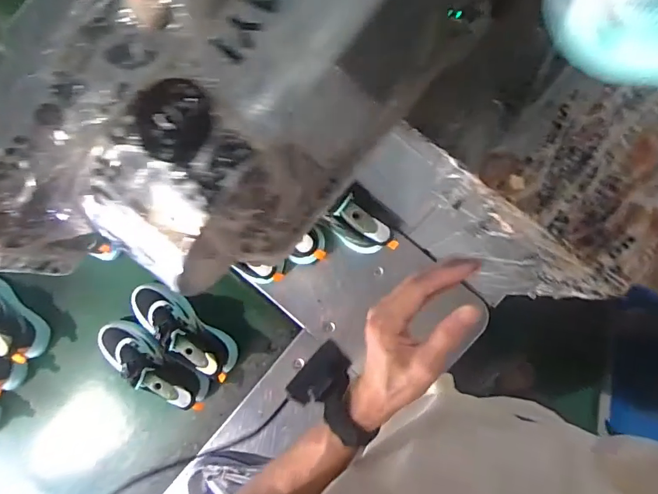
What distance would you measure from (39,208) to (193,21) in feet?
0.361

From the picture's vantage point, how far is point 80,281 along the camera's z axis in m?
0.865

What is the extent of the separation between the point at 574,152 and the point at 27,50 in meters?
0.396

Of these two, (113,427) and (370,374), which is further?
(113,427)

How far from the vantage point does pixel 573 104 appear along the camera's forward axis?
40.4cm

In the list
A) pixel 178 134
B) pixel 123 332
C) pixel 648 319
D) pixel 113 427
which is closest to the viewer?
pixel 178 134

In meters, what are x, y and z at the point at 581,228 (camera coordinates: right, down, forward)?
(0.209, -0.014, 0.391)

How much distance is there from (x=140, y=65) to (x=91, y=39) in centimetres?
2.3

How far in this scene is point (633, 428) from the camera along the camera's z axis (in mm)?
1133

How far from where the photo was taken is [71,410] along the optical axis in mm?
906

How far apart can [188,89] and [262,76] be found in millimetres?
30

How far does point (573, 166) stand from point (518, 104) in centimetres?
7.1

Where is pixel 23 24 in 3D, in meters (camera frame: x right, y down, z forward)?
(-0.128, -0.092, 0.190)

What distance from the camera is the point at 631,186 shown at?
1.307 feet

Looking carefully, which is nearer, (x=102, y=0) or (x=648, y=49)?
(x=102, y=0)

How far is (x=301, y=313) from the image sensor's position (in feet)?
2.654

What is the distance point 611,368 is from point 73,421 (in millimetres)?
1368

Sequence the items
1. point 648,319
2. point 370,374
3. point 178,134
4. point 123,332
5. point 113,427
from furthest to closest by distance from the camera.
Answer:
point 648,319 > point 113,427 > point 123,332 > point 370,374 > point 178,134

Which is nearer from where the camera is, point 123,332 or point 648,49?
point 648,49

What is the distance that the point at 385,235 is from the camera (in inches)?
27.74

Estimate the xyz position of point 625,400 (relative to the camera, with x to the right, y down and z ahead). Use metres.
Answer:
(0.779, 0.410, 1.208)

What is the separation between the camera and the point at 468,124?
410mm

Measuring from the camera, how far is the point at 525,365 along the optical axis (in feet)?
4.650
